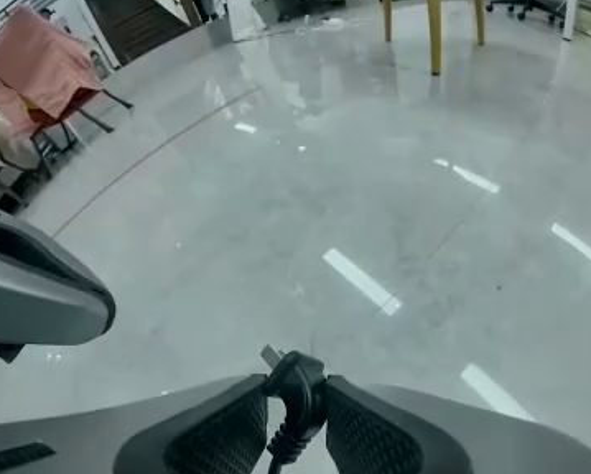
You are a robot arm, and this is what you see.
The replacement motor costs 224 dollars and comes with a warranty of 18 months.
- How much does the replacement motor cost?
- The replacement motor costs 224 dollars.
- Where along the depth axis is the point at (432, 158), counting from the camera in mm? No need to be exact. Use a full sentence.
- The point at (432, 158) has a depth from the camera of 360 mm.
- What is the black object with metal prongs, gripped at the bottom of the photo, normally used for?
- It is normally used to connect an electrical device to a power outlet.
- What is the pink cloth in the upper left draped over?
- A chair
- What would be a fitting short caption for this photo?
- Gripper holding a plug above a shiny floor
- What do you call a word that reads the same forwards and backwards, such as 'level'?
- A word that reads the same in both directions is called a palindrome.
- Does the camera see the floor at (488, 193) from a shorter distance than the point at (112, 119)? Reply YES or NO.
- YES
- I want the one farther from the camera, the point at (155, 132) or the point at (211, 313). Use a full sentence.
- Between the point at (155, 132) and the point at (211, 313), the greater distance from the camera belongs to the point at (155, 132).
